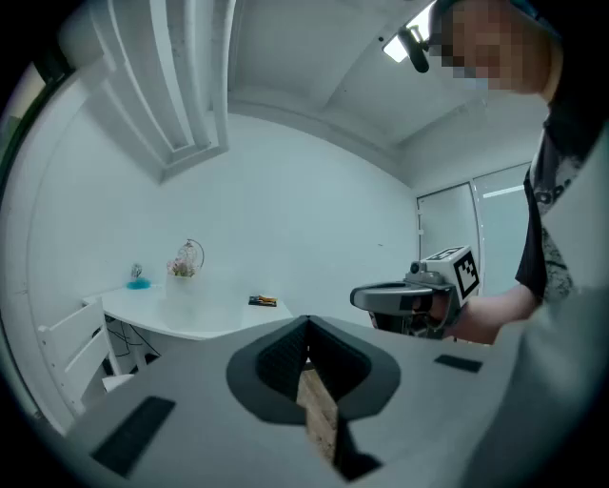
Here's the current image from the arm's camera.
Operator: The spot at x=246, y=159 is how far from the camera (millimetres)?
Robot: 1124 mm
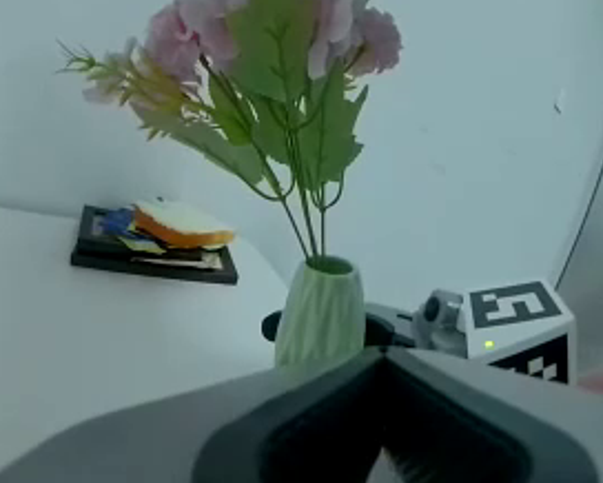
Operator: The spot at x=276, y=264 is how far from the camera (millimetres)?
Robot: 694 mm
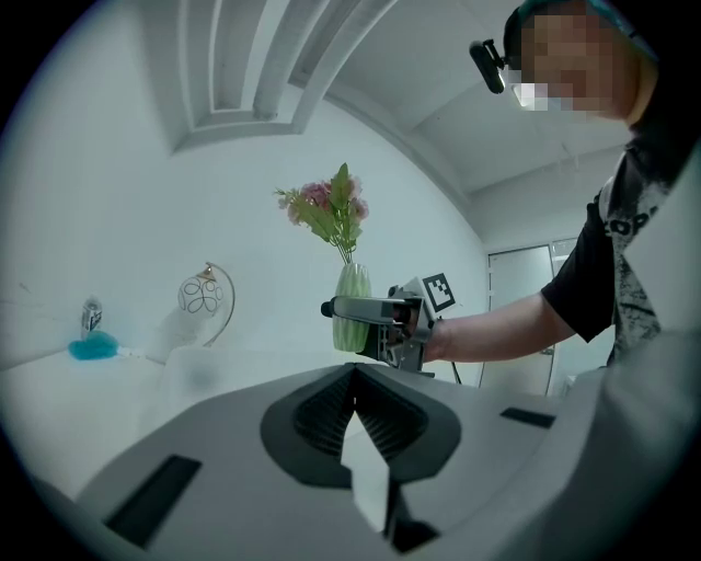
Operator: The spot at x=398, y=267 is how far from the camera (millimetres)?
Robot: 990 mm
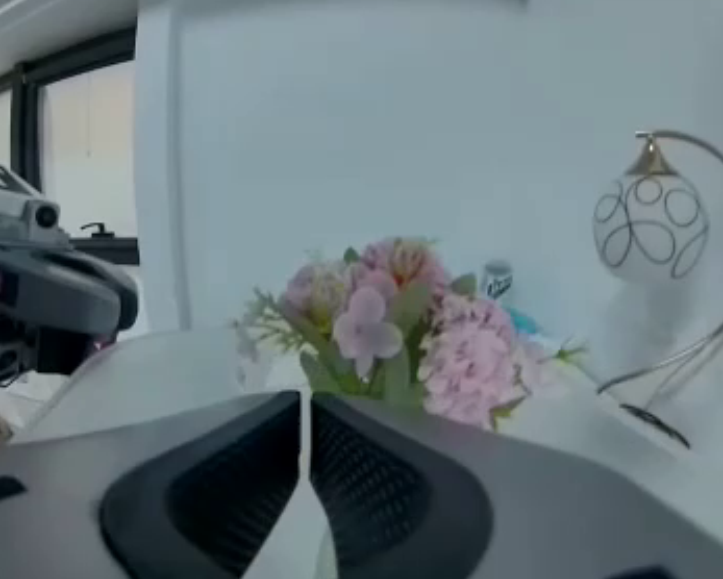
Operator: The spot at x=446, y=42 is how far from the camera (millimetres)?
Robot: 620 mm
